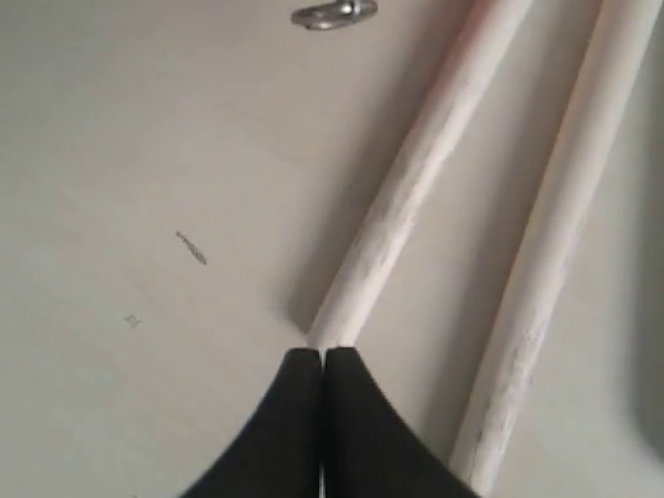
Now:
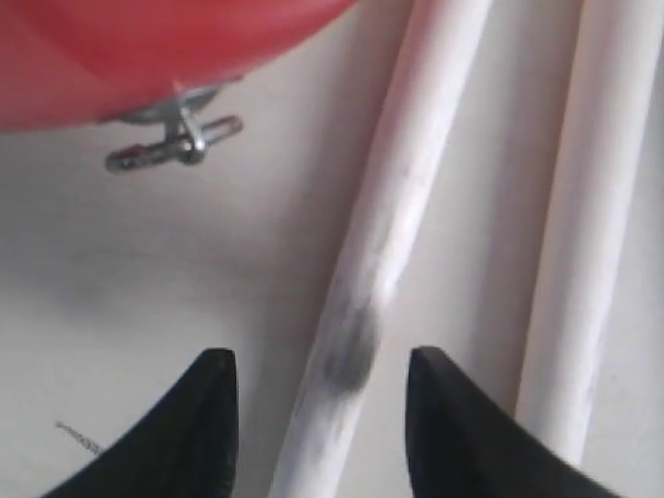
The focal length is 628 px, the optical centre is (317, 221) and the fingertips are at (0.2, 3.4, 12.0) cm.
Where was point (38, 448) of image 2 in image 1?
[158, 249]
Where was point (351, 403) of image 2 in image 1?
[396, 242]
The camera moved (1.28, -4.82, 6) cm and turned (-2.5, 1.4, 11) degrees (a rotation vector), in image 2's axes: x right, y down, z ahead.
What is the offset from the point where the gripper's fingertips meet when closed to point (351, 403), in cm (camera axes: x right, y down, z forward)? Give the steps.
In image 1: (396, 242)
Lens distortion: small
Without the rotation = (396, 242) rotated by (2.5, -1.4, -11) degrees = (380, 201)
Parallax in y = 201 - 403 = -202 px
Pixels from centre = 201 - 221 = -20 px
Depth = (focal length * move down - pixels from centre * move ahead) / parallax = (628 * (-4.82) - (-20) * 6) / (-202) = (-3026.96 - (-120)) / (-202) = -2906.96 / (-202) = 14.4 cm
Right of the camera = (x - centre x) * depth / focal length = (351 - 317) * 14.4 / 628 = 0.8 cm
Down from the camera = (y - centre y) * depth / focal length = (403 - 221) * 14.4 / 628 = 4.2 cm
Offset = (right, down, depth) - fingertips = (0.8, 4.2, 14.4) - (0.2, 3.4, 12.0) = (0.6, 0.8, 2.4) cm
Would closing now pinch that exact spot? no
